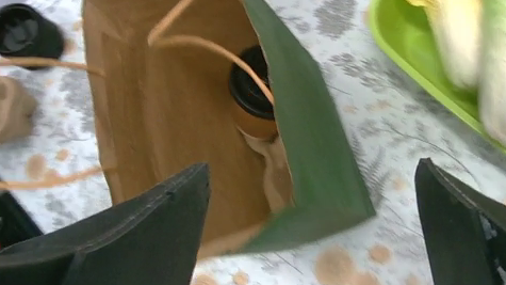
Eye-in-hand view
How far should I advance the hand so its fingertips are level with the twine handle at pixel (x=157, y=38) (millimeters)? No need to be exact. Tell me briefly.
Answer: Approx. 213mm.
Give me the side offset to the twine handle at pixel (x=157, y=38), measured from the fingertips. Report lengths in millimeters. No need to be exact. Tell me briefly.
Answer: About 143mm left.
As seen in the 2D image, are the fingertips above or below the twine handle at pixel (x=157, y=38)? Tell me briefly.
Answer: In the 2D image, the fingertips are below the twine handle at pixel (x=157, y=38).
